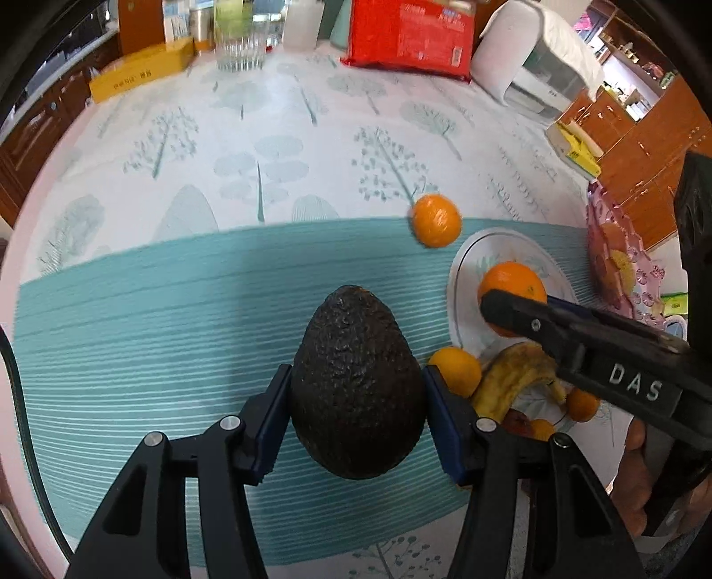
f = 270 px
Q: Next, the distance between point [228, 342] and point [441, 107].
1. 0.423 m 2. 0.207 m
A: 1
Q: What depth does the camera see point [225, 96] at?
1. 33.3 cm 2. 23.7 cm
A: 2
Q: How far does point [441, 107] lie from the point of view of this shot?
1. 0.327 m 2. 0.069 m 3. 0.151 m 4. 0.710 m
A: 1
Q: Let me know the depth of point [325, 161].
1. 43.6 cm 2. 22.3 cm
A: 2
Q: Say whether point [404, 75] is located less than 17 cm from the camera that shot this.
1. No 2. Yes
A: 1
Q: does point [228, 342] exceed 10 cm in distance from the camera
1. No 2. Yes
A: 2
